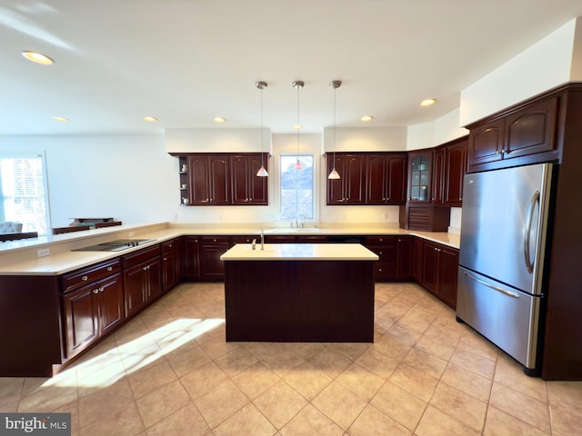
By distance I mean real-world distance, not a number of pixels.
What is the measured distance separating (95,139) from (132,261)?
132 inches

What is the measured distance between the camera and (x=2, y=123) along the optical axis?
3.76 metres

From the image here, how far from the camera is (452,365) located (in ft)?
6.50

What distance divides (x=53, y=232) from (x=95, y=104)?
6.46 feet

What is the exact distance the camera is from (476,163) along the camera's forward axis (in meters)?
2.49

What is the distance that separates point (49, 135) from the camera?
443cm

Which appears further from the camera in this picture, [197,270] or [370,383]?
[197,270]

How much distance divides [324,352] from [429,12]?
286 cm

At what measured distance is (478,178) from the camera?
2338mm

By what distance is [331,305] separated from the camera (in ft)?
7.52

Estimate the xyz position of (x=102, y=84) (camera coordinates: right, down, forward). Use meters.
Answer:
(-2.11, -1.49, 2.51)

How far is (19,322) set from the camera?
72.6 inches

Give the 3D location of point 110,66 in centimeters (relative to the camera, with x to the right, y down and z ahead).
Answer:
(-174, -146, 217)

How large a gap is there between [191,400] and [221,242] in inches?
98.1

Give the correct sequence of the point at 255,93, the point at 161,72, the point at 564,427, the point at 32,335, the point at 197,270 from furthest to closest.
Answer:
the point at 197,270, the point at 255,93, the point at 161,72, the point at 32,335, the point at 564,427

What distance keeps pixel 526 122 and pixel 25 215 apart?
793 cm

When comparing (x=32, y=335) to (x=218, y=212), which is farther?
(x=218, y=212)

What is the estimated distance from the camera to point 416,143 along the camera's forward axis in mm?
3908

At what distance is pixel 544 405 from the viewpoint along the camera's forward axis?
5.22 ft

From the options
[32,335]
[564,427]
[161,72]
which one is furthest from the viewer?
[161,72]

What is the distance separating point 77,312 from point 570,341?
4.14 m

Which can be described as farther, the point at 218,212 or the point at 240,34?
the point at 218,212

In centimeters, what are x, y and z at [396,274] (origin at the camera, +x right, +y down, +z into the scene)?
(183, 98, 387)
